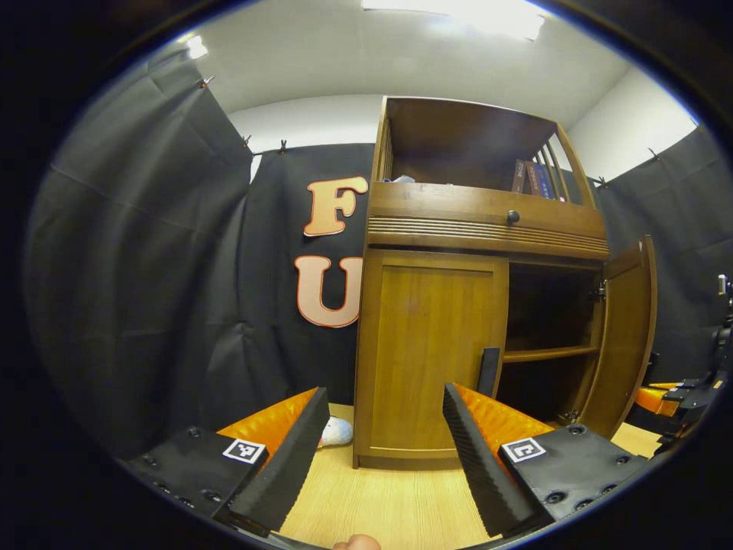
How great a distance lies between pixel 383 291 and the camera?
463mm

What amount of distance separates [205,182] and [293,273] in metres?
0.622

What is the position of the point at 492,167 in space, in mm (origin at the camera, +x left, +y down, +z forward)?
(-560, -555, 896)

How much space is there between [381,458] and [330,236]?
961 millimetres

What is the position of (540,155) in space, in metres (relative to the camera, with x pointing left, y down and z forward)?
(-0.686, -0.554, 0.683)

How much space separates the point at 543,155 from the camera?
639 mm

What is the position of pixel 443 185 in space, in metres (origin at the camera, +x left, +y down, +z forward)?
(-0.164, -0.220, 0.474)

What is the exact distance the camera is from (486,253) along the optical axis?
442 millimetres

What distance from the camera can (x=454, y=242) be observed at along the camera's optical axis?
0.445 metres

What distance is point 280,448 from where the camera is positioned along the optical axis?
0.073m

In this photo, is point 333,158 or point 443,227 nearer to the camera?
point 443,227

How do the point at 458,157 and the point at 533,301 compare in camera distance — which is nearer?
the point at 533,301

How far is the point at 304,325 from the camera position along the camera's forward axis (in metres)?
1.044

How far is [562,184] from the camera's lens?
21.37 inches

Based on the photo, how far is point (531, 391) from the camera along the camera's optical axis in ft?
2.133

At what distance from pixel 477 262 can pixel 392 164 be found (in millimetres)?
727

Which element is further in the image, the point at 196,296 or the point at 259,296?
the point at 259,296

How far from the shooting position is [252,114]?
151.6cm

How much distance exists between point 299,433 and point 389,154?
3.022 feet

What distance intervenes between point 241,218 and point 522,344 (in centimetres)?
135.2

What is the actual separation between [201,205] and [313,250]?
55.3cm

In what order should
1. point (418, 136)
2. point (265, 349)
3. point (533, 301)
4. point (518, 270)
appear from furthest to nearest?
point (265, 349), point (418, 136), point (533, 301), point (518, 270)

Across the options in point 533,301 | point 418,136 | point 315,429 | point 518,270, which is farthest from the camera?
point 418,136
